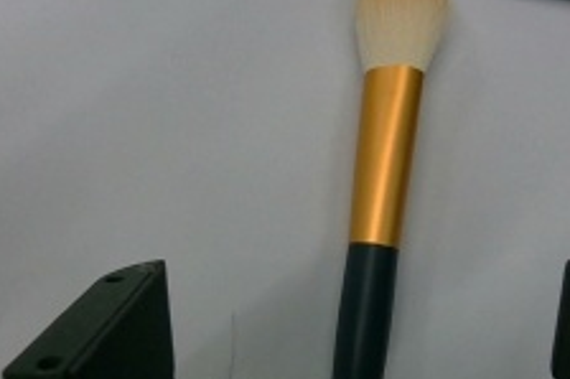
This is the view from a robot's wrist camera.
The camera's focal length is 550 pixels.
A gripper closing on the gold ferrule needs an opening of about 1.4 centimetres.
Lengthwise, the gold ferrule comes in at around 4.6 centimetres.
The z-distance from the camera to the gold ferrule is 14.2 centimetres.
